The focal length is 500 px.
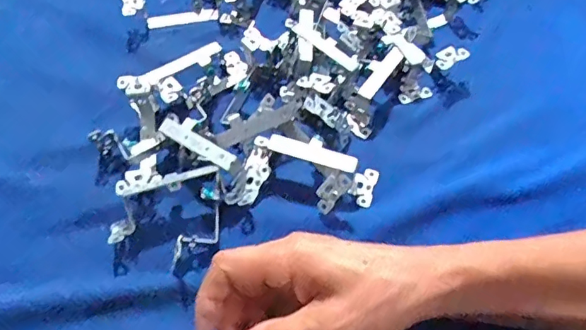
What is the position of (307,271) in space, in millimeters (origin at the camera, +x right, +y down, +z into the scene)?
(8, 60, 284)

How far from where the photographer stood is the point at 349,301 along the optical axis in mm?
280

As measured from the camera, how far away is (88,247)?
373 mm

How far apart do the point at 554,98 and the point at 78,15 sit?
0.468m

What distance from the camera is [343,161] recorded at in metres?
0.381

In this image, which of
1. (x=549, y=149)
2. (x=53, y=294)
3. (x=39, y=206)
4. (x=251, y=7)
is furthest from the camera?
(x=251, y=7)

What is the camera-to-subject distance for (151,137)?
1.368 feet

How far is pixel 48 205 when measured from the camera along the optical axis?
15.45 inches

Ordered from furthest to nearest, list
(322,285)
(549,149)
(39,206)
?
(549,149)
(39,206)
(322,285)

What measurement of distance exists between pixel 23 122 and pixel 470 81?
1.308 ft

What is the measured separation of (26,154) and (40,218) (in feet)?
0.207

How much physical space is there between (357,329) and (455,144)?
0.225 metres

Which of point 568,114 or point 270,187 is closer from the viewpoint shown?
point 270,187

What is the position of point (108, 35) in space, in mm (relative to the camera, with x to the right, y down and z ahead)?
(-179, -125, 488)

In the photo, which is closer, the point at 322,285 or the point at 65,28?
the point at 322,285

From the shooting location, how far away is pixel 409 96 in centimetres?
44.7

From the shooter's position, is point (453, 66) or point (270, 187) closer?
point (270, 187)

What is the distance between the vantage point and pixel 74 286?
1.165 ft

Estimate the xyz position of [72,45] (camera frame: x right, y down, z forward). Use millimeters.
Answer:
(-212, -115, 483)

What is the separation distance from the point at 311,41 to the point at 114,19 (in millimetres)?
206

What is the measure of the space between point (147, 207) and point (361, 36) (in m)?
0.241

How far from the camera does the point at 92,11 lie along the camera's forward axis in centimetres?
51.0

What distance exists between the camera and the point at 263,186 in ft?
1.298
